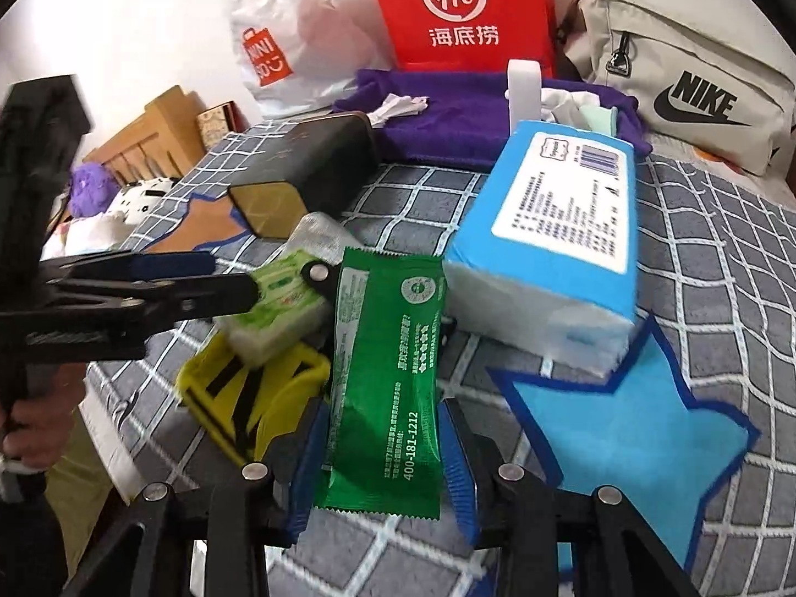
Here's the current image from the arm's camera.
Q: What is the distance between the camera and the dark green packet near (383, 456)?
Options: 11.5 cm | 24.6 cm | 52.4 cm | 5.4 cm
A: 11.5 cm
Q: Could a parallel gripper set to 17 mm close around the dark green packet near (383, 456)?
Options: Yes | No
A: No
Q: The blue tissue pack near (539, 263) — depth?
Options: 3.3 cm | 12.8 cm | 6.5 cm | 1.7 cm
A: 12.8 cm
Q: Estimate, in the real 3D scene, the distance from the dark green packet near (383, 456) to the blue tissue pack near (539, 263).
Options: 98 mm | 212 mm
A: 98 mm
